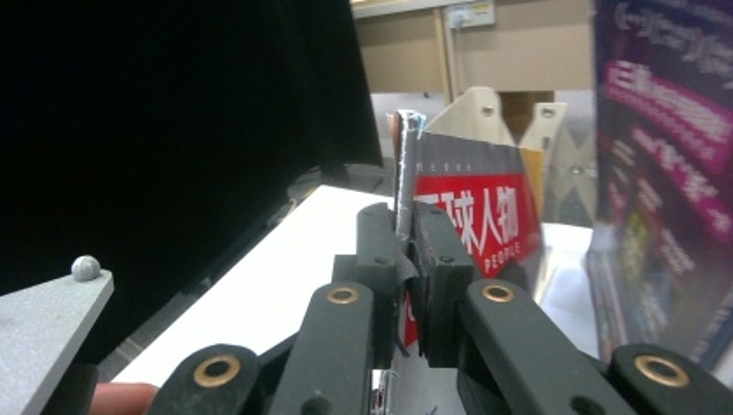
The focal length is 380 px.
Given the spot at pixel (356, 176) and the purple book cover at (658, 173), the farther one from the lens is the spot at pixel (356, 176).
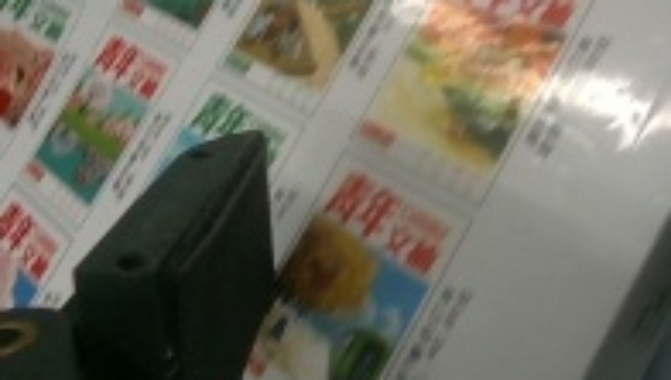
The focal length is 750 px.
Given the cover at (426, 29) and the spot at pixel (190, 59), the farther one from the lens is the spot at pixel (190, 59).
